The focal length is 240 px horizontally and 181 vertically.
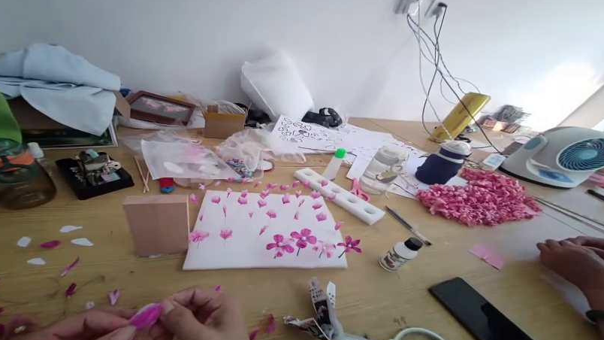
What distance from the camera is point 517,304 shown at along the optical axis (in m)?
0.463

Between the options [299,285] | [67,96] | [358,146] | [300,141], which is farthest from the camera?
[358,146]

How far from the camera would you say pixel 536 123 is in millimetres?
1826

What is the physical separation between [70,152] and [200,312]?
57.8cm

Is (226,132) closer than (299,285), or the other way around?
(299,285)

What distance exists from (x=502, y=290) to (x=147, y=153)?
2.590ft

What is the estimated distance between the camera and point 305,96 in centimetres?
105.4

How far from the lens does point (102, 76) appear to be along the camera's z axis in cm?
55.1

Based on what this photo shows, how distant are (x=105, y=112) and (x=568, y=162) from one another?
1504mm

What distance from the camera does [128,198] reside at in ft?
0.944

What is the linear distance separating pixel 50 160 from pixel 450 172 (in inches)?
42.08

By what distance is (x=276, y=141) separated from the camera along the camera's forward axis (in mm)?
817

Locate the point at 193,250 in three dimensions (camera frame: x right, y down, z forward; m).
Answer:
(-0.173, 0.170, 0.370)

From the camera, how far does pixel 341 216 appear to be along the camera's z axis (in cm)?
54.5

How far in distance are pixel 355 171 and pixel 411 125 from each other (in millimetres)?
974

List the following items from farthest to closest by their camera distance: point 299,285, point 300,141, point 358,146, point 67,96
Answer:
point 358,146 → point 300,141 → point 67,96 → point 299,285

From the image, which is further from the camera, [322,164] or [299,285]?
[322,164]

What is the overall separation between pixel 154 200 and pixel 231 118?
0.544 metres

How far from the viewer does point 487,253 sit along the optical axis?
1.836 feet

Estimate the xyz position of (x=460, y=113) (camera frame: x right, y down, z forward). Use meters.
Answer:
(0.731, -0.352, 1.162)

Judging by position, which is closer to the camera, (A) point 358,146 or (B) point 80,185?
(B) point 80,185

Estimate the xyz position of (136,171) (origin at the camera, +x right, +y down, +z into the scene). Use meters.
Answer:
(-0.413, 0.005, 0.546)

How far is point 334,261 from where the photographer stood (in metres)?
0.425
